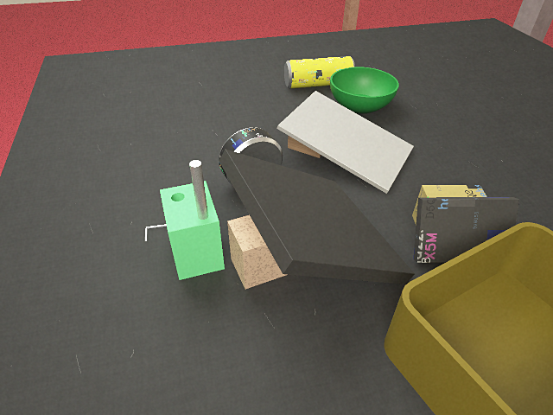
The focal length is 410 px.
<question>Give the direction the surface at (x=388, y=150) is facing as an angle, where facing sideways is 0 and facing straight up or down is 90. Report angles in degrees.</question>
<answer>74</answer>
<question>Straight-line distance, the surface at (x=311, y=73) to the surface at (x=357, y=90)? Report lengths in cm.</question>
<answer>9.4</answer>
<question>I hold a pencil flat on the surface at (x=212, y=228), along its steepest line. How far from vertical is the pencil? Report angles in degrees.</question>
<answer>0</answer>
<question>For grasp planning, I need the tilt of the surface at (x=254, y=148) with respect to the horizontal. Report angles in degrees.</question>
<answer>89</answer>
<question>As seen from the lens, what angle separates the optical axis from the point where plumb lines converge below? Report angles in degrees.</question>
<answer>48</answer>
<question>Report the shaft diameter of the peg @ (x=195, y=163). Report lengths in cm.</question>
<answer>1.1</answer>
